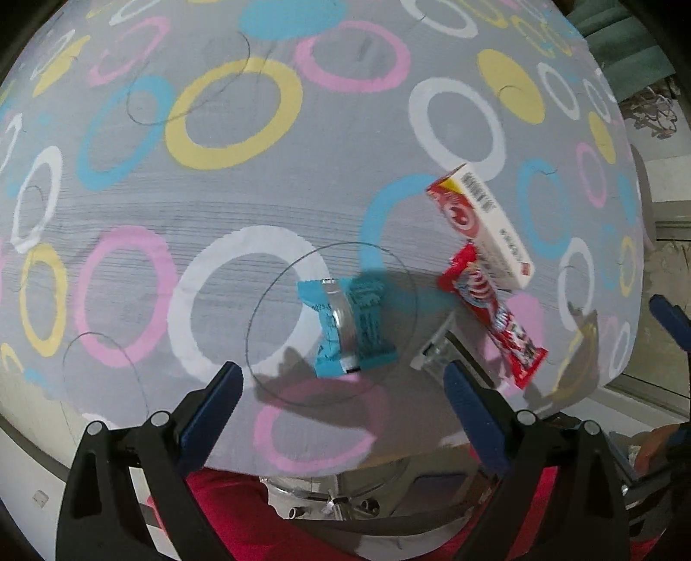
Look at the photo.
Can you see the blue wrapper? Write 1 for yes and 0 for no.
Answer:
1
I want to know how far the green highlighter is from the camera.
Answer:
This image doesn't seem to have a green highlighter in it.
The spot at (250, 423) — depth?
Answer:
Estimated at 166 mm.
